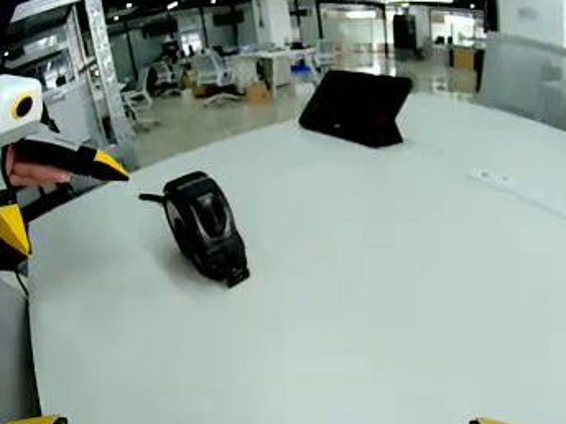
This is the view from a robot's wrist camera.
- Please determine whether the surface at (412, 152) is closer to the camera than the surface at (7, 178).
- no
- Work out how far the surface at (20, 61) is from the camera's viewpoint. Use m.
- It's roughly 1.63 m from the lens.
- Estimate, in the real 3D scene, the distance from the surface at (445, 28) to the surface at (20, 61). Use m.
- approx 5.79 m
